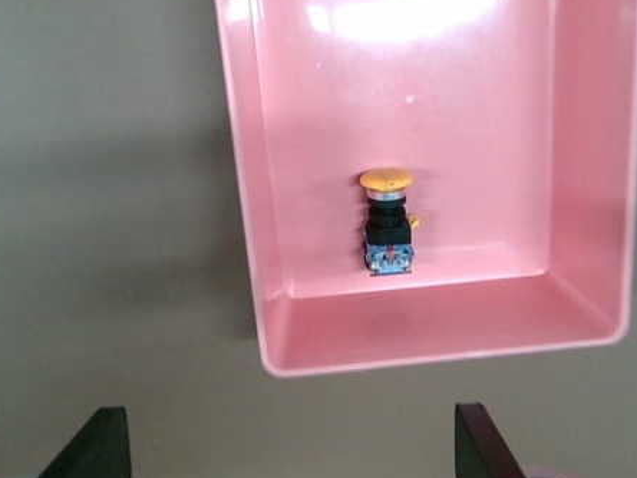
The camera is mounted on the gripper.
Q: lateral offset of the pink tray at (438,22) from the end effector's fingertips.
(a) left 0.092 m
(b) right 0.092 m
b

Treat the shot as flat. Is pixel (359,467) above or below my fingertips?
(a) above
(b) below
b

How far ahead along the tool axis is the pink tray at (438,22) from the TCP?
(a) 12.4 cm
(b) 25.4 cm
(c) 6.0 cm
b

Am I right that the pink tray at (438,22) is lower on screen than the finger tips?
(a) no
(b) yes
a

